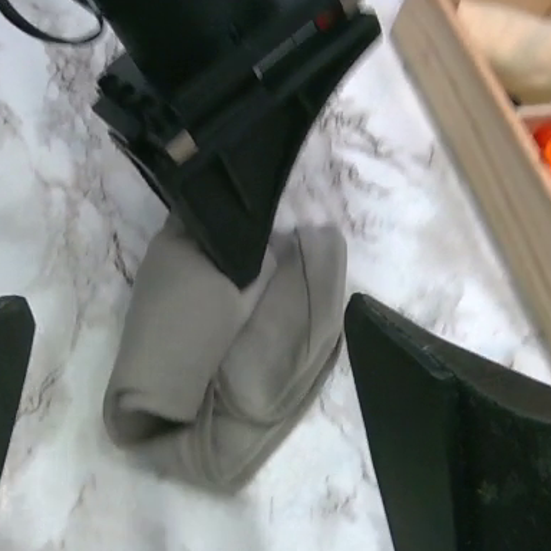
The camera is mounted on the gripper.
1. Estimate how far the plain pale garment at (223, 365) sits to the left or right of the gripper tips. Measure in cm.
right by 1.2 centimeters
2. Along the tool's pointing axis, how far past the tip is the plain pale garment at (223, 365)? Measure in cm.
3.9 centimeters
